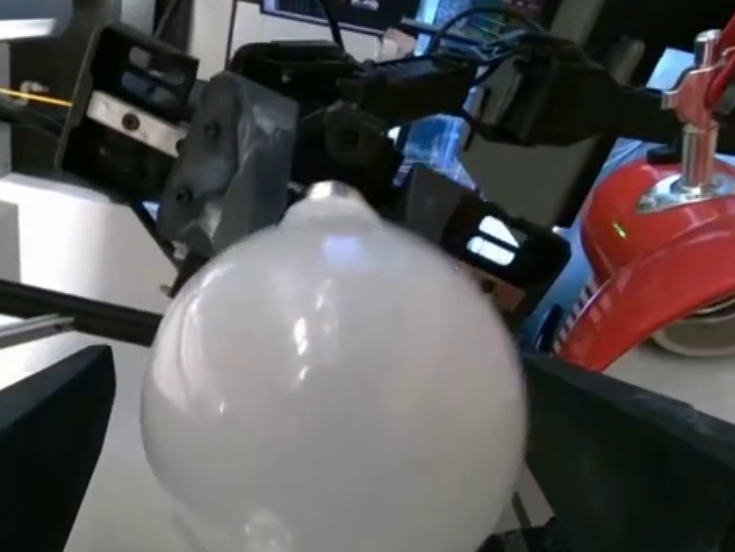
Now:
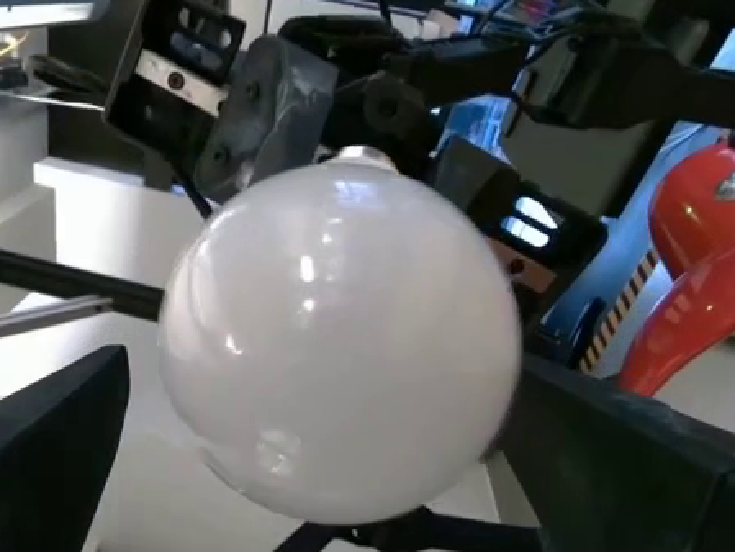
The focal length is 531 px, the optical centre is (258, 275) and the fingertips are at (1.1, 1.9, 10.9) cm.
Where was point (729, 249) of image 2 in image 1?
[648, 257]
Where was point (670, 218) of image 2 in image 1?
[597, 230]
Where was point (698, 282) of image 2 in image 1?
[621, 286]
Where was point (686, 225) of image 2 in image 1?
[611, 235]
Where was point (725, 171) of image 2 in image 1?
[644, 186]
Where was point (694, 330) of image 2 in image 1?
[618, 330]
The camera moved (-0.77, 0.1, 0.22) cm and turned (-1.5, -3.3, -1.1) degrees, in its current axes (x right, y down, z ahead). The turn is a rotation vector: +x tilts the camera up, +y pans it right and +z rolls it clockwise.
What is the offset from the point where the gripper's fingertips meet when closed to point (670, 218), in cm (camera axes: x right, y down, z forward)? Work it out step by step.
In image 1: (597, 230)
Lens distortion: small
Without the rotation = (597, 230) rotated by (1.5, 3.3, 1.1) degrees = (644, 221)
Shift in x = 644 - 670 = -26 px
Pixels from centre = 644 - 258 = 386 px
Depth = (focal length * move right - pixels from centre * move ahead) / shift = (531 * (-0.77) - 386 * 0.22) / (-26) = (-408.87 - 84.92) / (-26) = -493.79 / (-26) = 19.0 cm
Right of the camera ≈ 14.9 cm
Down from the camera ≈ -2.1 cm
From the fingertips = (right, down, depth) - fingertips = (14.9, -2.1, 19.0) - (1.1, 1.9, 10.9) = (13.8, -4.0, 8.1) cm
Between the fingers? no
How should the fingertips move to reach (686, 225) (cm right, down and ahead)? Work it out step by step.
In image 1: (611, 235)
Lens distortion: small
Without the rotation = (611, 235) rotated by (1.5, 3.3, 1.1) degrees = (659, 226)
Shift in x = 659 - 686 = -27 px
Pixels from centre = 659 - 258 = 401 px
Depth = (focal length * move right - pixels from centre * move ahead) / shift = (531 * (-0.77) - 401 * 0.22) / (-27) = (-408.87 - 88.22) / (-27) = -497.09 / (-27) = 18.4 cm
Right of the camera ≈ 15.0 cm
Down from the camera ≈ -1.8 cm
From the fingertips = (right, down, depth) - fingertips = (15.0, -1.8, 18.4) - (1.1, 1.9, 10.9) = (13.9, -3.7, 7.5) cm
Between the fingers? no
